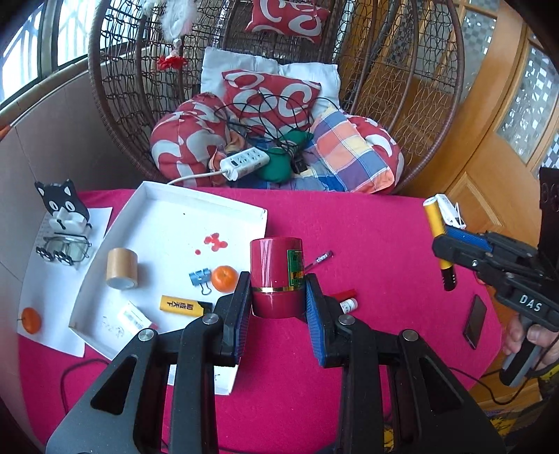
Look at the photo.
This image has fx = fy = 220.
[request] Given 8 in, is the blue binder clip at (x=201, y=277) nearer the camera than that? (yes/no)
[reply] No
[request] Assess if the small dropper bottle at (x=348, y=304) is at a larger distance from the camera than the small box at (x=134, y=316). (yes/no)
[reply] Yes
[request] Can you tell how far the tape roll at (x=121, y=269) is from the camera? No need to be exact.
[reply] The tape roll at (x=121, y=269) is at a depth of 24 cm.
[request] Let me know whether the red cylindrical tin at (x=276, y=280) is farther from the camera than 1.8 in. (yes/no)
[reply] Yes
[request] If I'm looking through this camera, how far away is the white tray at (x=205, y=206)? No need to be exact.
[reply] In camera coordinates, the white tray at (x=205, y=206) has a depth of 39 cm.
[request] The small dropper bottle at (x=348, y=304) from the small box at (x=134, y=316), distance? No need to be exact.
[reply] The segment joining the small dropper bottle at (x=348, y=304) and the small box at (x=134, y=316) has a length of 32 cm.
